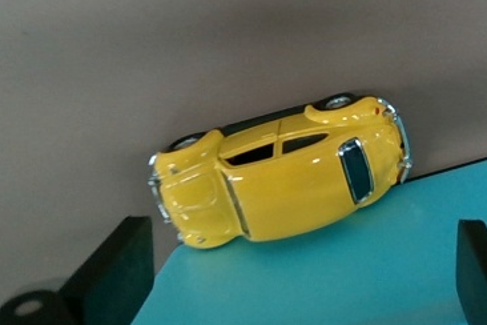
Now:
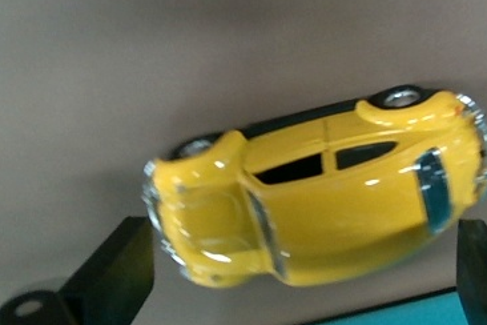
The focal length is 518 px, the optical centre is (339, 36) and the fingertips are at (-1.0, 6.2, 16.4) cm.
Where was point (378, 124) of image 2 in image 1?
[317, 121]
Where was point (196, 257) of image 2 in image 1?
[186, 224]
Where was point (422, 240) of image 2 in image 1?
[350, 207]
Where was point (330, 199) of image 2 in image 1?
[278, 176]
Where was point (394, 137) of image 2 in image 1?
[327, 131]
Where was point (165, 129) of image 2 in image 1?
[168, 126]
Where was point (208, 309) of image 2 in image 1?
[199, 263]
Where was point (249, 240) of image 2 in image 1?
[224, 210]
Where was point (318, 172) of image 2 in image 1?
[269, 156]
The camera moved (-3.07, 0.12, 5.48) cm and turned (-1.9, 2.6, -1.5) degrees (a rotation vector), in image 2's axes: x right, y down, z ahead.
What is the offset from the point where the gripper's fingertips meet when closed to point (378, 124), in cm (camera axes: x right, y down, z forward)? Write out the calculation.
Match in image 1: (317, 121)
Lens distortion: small
Without the rotation = (317, 121) rotated by (1.9, -2.6, 1.5) degrees = (292, 103)
Disparity in x = 292 - 378 = -86 px
Pixels from centre = 292 - 339 = -47 px
Depth = (focal length * move right - pixels from centre * move ahead) / disparity = (518 * (-3.07) - (-47) * 5.48) / (-86) = (-1590.26 - (-257.56)) / (-86) = -1332.7 / (-86) = 15.5 cm
Right of the camera = (x - centre x) * depth / focal length = (378 - 339) * 15.5 / 518 = 1.2 cm
Down from the camera = (y - centre y) * depth / focal length = (124 - 36) * 15.5 / 518 = 2.6 cm
From the fingertips = (right, down, depth) - fingertips = (1.2, 2.6, 15.5) - (-1.0, 6.2, 16.4) = (2.2, -3.6, -0.9) cm
Between the fingers? no
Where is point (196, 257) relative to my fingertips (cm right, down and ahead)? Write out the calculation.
Match in image 1: (186, 224)
Lens distortion: small
Without the rotation = (186, 224) rotated by (1.9, -2.6, 1.5) degrees = (157, 203)
Disparity in y = 203 - 257 = -54 px
Pixels from centre = 203 - 36 = 167 px
Depth = (focal length * move down - pixels from centre * move ahead) / disparity = (518 * 0.12 - 167 * 5.48) / (-54) = (62.16 - 915.16) / (-54) = -853 / (-54) = 15.8 cm
Right of the camera = (x - centre x) * depth / focal length = (196 - 339) * 15.8 / 518 = -4.4 cm
Down from the camera = (y - centre y) * depth / focal length = (257 - 36) * 15.8 / 518 = 6.7 cm
From the fingertips = (right, down, depth) - fingertips = (-4.4, 6.7, 15.8) - (-1.0, 6.2, 16.4) = (-3.4, 0.5, -0.6) cm
Between the fingers? maybe
